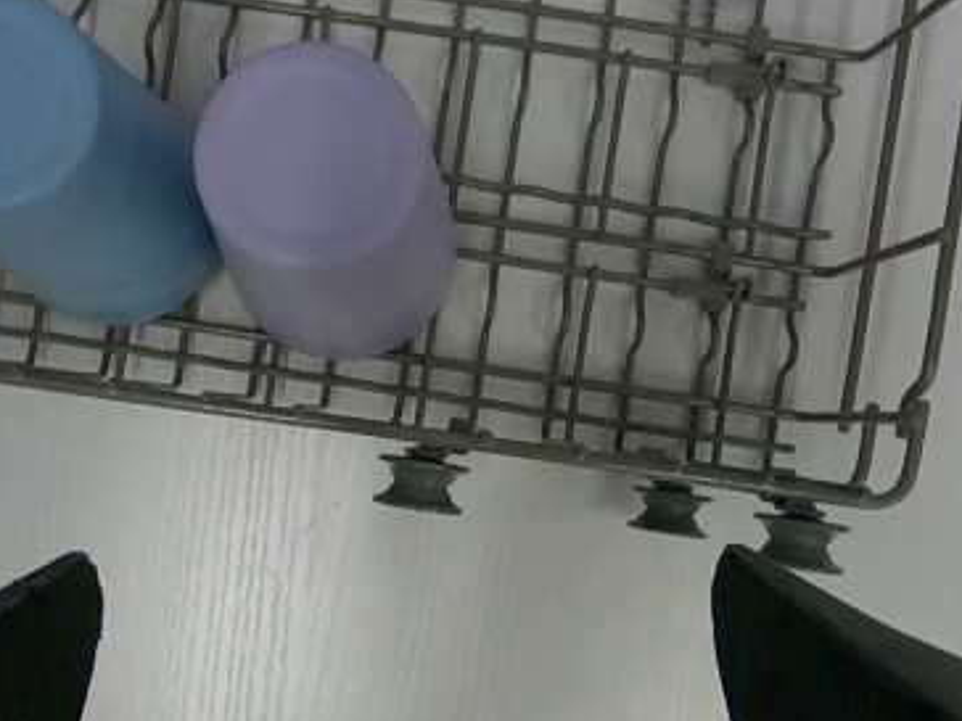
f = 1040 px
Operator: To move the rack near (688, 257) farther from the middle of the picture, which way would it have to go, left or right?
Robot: right
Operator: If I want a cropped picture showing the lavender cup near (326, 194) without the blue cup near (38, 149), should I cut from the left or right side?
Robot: left
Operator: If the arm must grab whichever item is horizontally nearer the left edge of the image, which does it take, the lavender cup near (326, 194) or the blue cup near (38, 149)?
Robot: the blue cup
